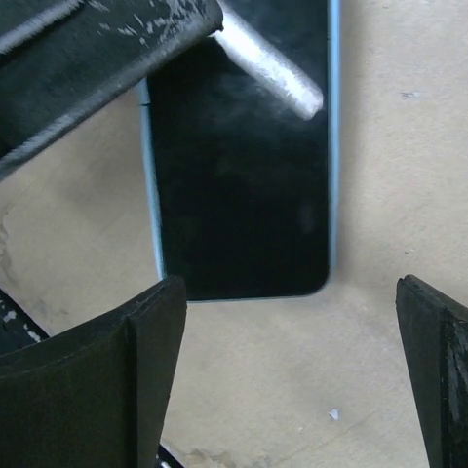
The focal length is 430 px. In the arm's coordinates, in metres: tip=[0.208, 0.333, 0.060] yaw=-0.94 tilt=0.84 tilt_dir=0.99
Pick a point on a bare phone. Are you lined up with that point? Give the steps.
Bare phone: at (240, 160)
Spot straight below the gripper: (322, 266)
Error right in the image ≈ -0.031 m
Error up in the image ≈ 0.045 m
Image right, in the arm's axes = (cos(yaw), sin(yaw)) = (cos(-0.94), sin(-0.94)) = (0.590, -0.808)
Image up, in the arm's axes = (-sin(yaw), cos(yaw)) = (0.808, 0.590)
Move = error right · image right + error up · image up = -0.031 · (0.590, -0.808) + 0.045 · (0.808, 0.590) = (0.018, 0.052) m
Target = tip + move = (0.208, 0.333) + (0.018, 0.052) = (0.226, 0.385) m
Length of the move = √(0.018² + 0.052²) = 0.055 m
Lined up (within 0.02 m)? 0.055 ≥ 0.02, so no
